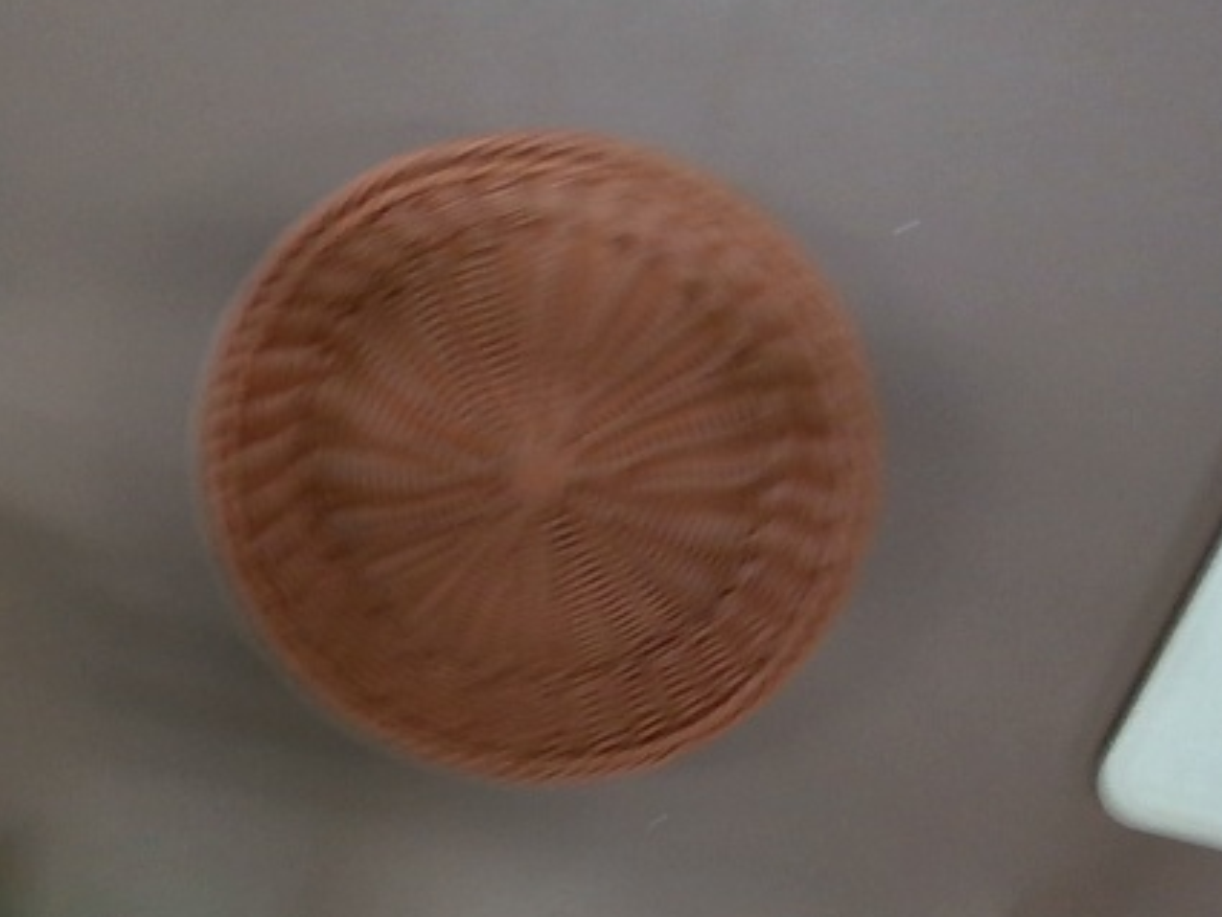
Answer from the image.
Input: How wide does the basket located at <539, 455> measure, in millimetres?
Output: 289 mm
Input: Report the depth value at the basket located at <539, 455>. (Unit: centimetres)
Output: Around 52.4 cm.
